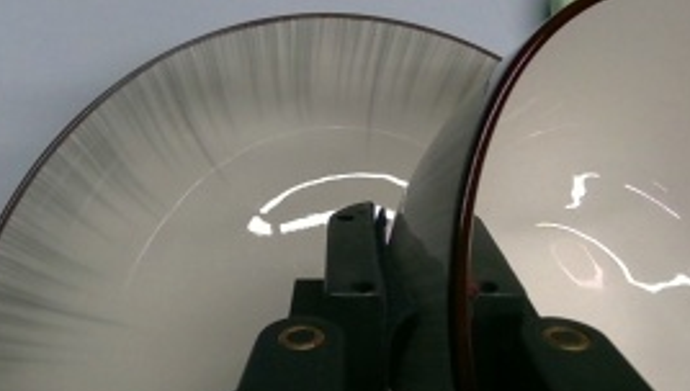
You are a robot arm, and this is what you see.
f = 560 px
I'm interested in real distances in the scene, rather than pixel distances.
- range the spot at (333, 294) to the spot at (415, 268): 0.6 in
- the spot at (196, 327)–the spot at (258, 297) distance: 0.7 in
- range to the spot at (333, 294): 3.2 in
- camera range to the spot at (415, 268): 3.4 in
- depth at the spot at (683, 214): 6.5 in
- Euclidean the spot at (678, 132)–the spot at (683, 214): 1.1 in
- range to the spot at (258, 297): 5.9 in
